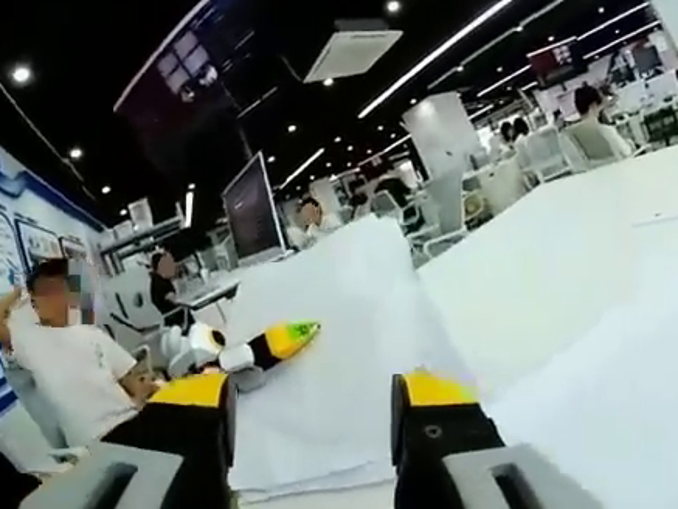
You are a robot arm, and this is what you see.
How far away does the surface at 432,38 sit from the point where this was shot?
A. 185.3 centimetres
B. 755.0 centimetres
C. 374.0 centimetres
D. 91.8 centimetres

C

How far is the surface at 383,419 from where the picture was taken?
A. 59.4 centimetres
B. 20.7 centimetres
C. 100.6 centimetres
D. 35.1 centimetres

B

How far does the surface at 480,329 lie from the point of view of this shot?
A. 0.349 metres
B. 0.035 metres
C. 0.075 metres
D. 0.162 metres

A

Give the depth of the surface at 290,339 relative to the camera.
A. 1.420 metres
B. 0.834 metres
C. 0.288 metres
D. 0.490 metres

C

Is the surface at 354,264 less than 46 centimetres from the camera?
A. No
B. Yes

B

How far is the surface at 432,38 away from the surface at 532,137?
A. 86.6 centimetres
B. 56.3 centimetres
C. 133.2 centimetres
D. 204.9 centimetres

D

